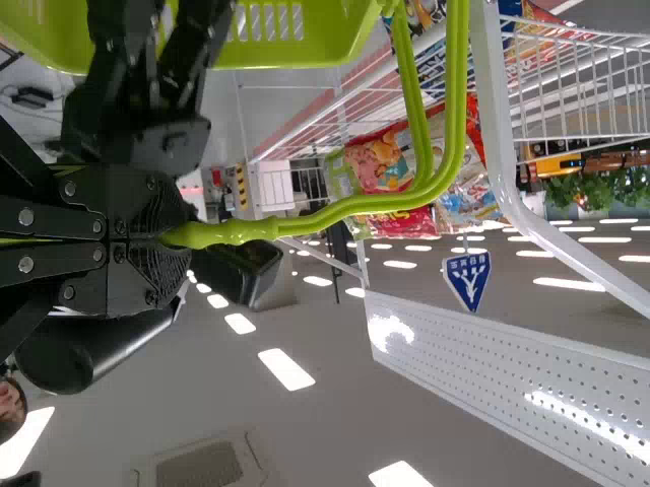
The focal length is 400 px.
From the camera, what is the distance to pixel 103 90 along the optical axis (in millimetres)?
216

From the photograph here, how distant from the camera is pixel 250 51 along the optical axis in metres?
0.428

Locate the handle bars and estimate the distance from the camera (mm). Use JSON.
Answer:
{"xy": [295, 224], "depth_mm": 211}

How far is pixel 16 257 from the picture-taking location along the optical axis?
106mm

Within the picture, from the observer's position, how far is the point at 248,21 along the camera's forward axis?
0.414 m

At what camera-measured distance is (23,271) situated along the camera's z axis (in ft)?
0.354

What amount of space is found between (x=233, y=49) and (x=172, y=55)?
193mm

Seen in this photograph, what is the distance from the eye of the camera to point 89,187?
134 mm

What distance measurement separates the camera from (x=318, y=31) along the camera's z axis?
1.391ft

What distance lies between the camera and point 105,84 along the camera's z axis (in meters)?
0.216

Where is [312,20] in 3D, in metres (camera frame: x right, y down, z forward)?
(-0.013, -0.233, 0.422)

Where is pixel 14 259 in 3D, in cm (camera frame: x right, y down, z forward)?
(-8.3, 0.5, 10.5)
